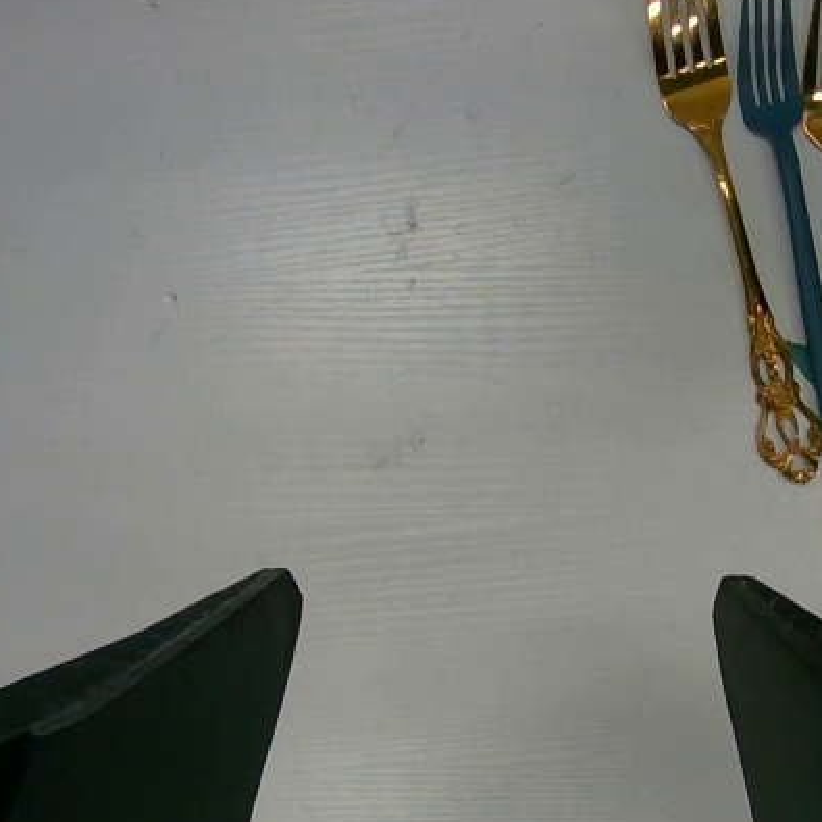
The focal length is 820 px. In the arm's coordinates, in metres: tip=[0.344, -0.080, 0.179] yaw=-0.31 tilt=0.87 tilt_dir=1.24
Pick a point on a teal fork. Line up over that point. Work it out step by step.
Teal fork: at (777, 111)
Where the gripper would land: (512, 536)
Gap right in the image ≈ 0.097 m
Gap up in the image ≈ 0.159 m
Image right, in the arm's axes = (cos(yaw), sin(yaw)) = (cos(-0.31), sin(-0.31)) = (0.952, -0.305)
Image up, in the arm's axes = (-sin(yaw), cos(yaw)) = (0.305, 0.952)
Move = gap right × image right + gap up × image up = 0.097 × (0.952, -0.305) + 0.159 × (0.305, 0.952) = (0.141, 0.122) m
New position = tip + move = (0.344, -0.080) + (0.141, 0.122) = (0.485, 0.042) m
Distance to move = √(0.141² + 0.122²) = 0.186 m
Lined up before the move (within 0.02 m)? 0.186 ≥ 0.02, so no
